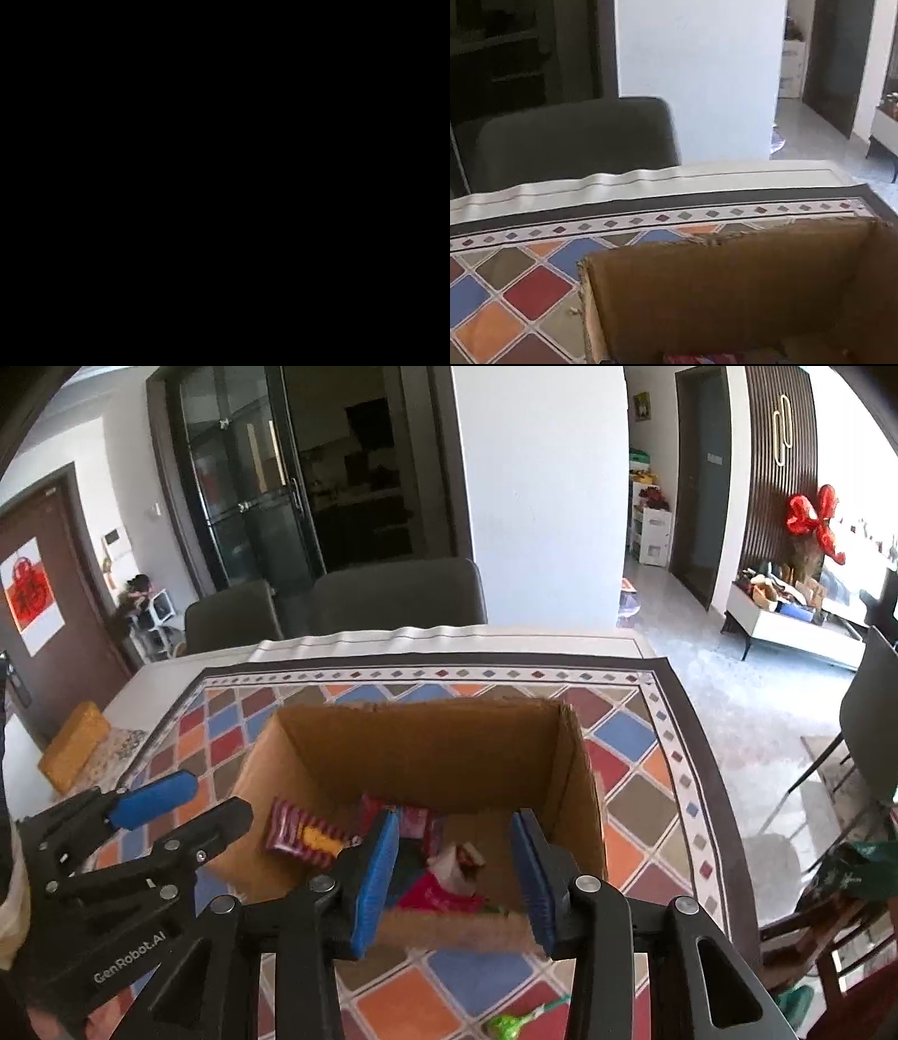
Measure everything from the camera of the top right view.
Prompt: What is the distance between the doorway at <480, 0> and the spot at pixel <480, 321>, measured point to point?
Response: approximately 3417 millimeters

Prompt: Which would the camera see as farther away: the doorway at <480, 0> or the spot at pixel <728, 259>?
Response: the doorway at <480, 0>

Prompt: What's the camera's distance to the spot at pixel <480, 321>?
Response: approximately 360 millimeters

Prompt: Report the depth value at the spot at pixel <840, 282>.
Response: approximately 290 millimeters

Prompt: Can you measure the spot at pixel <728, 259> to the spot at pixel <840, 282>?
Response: approximately 116 millimeters

